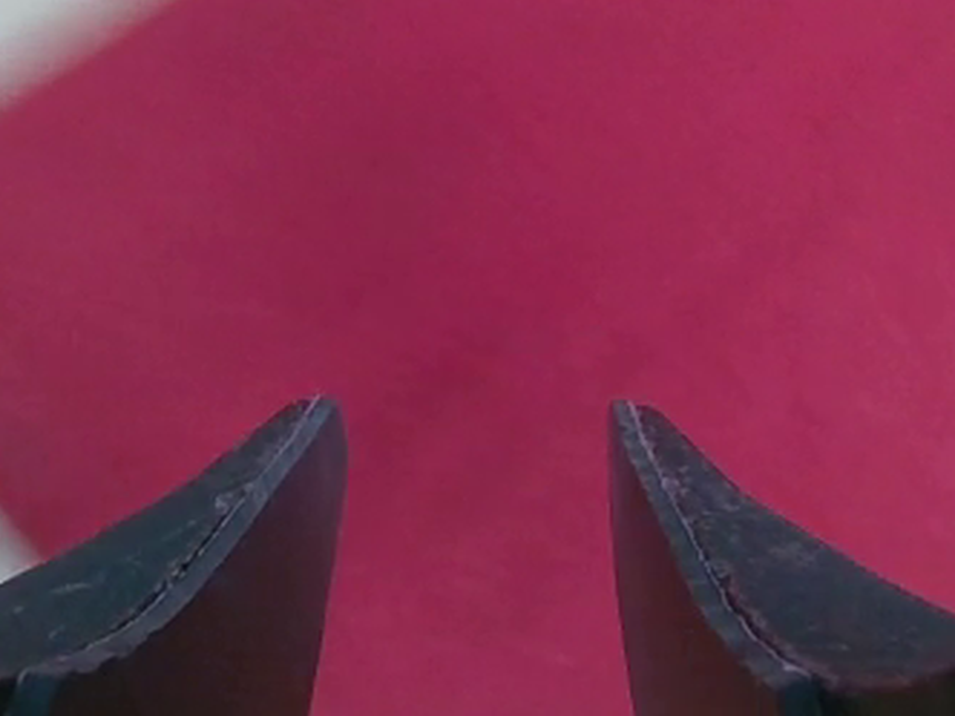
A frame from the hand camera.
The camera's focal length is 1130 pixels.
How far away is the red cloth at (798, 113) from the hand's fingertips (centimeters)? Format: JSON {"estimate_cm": 15.6}
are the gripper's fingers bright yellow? no, they're dark grey
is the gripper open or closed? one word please open
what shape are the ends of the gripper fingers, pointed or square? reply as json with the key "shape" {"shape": "pointed"}
